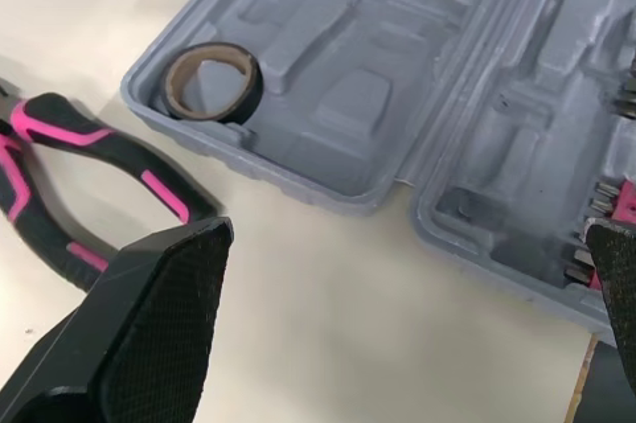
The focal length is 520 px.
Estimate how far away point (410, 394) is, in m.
0.17
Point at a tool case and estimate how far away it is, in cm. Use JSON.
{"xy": [443, 40], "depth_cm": 23.3}
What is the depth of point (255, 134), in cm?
21.2
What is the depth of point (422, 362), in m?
0.18
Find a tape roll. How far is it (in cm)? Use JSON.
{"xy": [234, 56], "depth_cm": 22.5}
